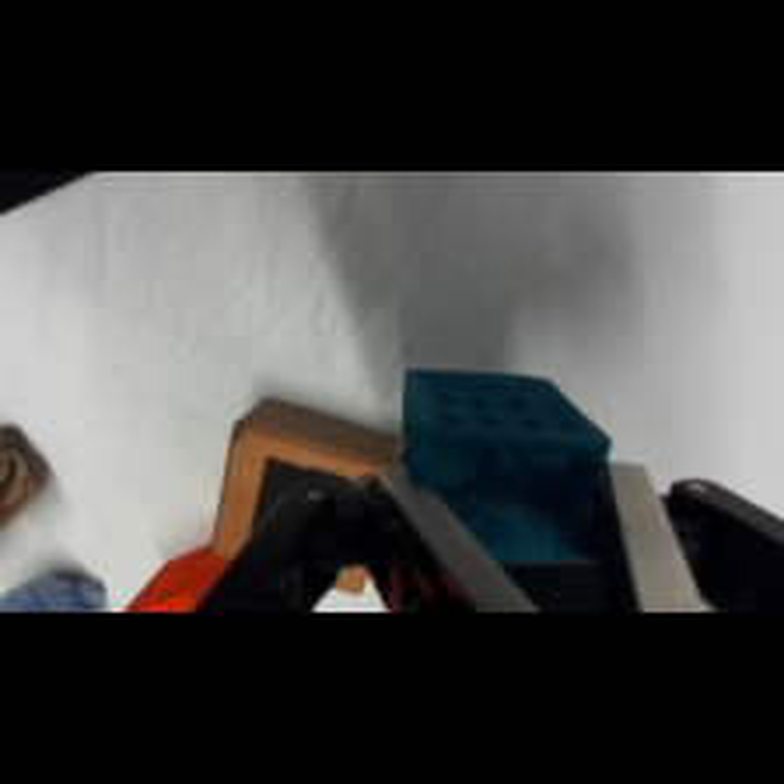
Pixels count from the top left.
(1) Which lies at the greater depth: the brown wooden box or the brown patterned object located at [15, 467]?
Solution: The brown patterned object.
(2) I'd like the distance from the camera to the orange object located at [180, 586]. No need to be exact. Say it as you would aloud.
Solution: Twenty-four centimetres.
